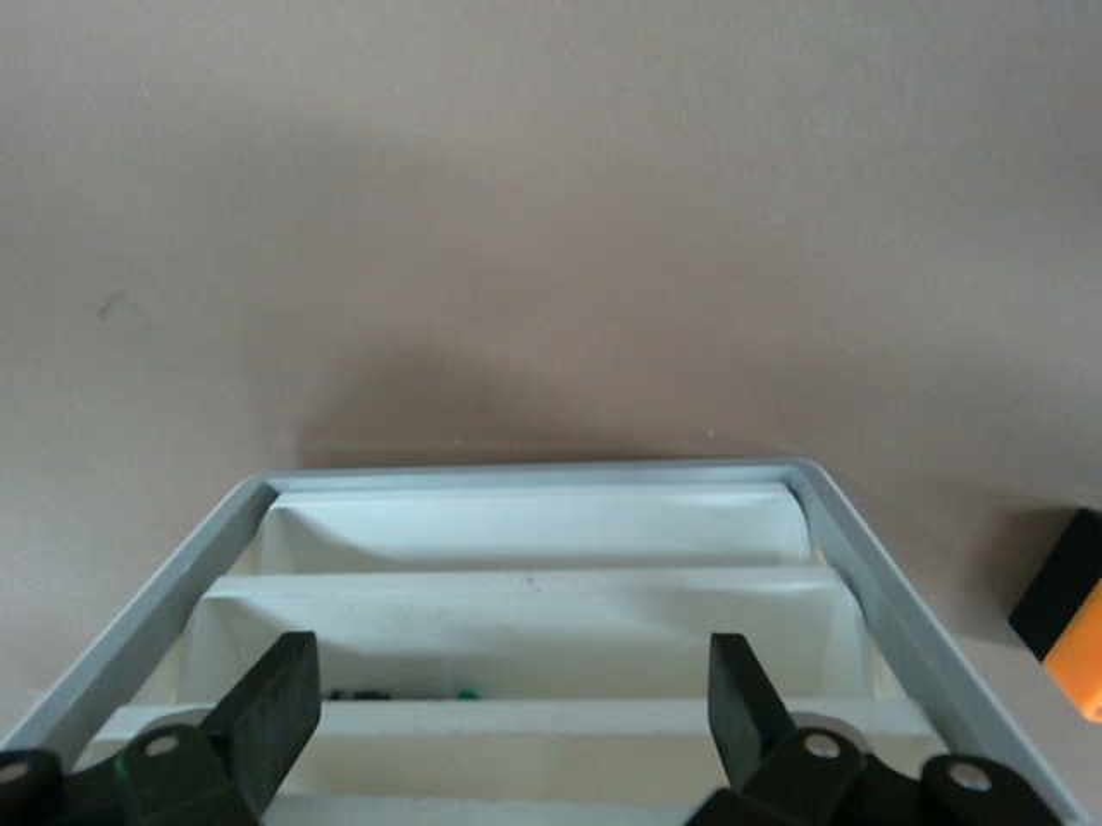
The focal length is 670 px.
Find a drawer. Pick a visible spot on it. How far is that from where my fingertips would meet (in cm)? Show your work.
Where the fingertips would meet: pixel (514, 672), depth: about 16.4 cm
Drawer: pixel (534, 525), depth: about 32.4 cm
Ahead = object depth - fingertip depth = 32.4 - 16.4 = 16.0 cm
Right of the fingertips: about 0.0 cm
Down from the fingertips: about -1.1 cm
Total distance = sqrt(ahead^2 + right^2 + down^2) = sqrt(16.0^2 + 0.0^2 + (-1.1)^2) = 16.0 cm
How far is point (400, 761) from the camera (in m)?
0.20
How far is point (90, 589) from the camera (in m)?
0.39
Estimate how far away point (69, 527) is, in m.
0.38
